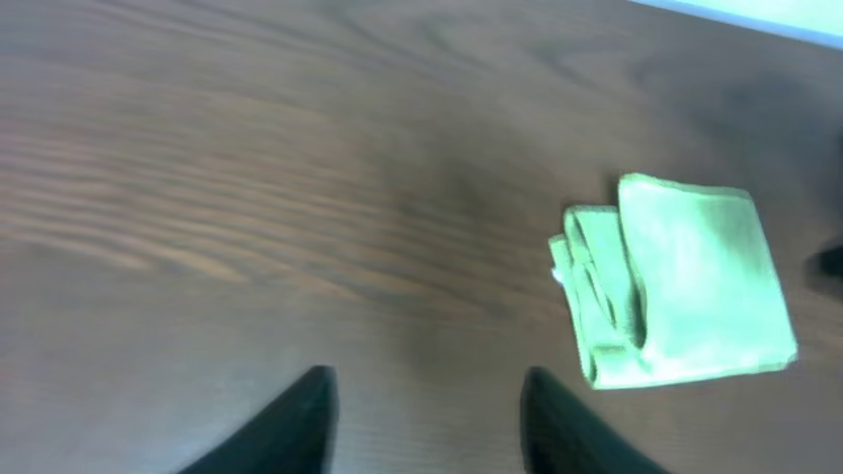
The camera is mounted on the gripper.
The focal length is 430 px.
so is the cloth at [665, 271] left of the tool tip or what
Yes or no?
No
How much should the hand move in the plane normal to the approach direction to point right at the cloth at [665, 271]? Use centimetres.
Right by 18.7 cm, then down by 9.8 cm
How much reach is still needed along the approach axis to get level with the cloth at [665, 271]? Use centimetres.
Around 21.6 cm
